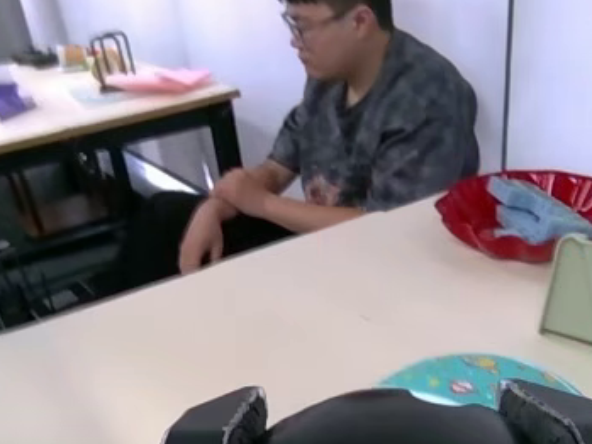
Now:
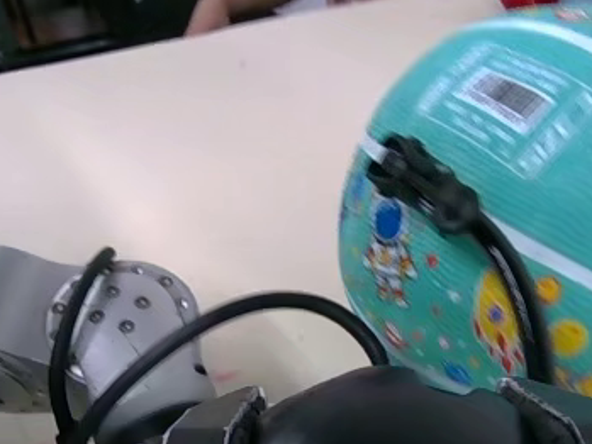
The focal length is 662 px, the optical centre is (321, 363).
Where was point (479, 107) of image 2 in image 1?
out of view
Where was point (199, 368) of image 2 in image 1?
out of view
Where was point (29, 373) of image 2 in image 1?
out of view
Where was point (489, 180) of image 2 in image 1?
out of view
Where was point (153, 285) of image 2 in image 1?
out of view
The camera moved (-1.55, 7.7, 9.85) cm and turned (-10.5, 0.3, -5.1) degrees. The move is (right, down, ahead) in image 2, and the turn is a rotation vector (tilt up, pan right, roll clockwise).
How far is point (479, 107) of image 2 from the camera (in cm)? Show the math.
Same point in image 1: out of view, so can't triangulate
Depth by eye: about 23.3 cm
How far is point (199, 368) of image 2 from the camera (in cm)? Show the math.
Same point in image 1: out of view, so can't triangulate
Depth by eye: about 23.0 cm
